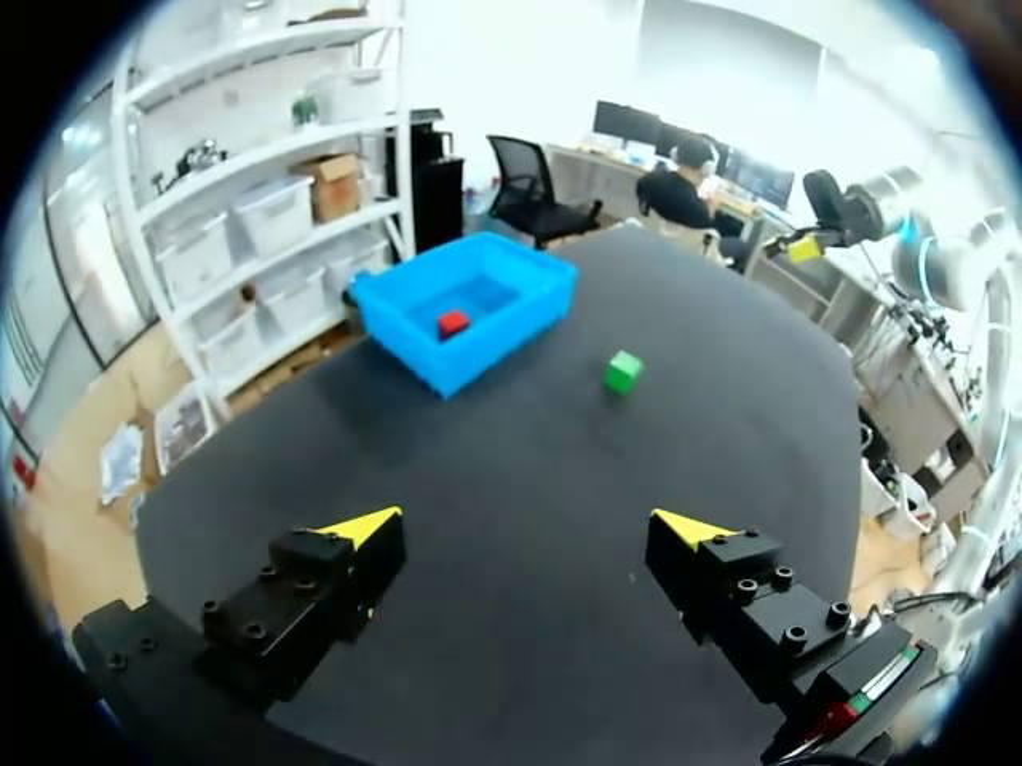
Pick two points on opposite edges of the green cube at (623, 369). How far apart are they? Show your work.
Real span ≈ 4.4 cm
Edge pixels: (614, 389), (631, 355)
Span in pixels = √((631 - 614)² + (389 - 355)²) = 38 px
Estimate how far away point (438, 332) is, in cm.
39.5
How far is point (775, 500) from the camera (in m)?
0.286
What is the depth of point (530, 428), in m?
0.324
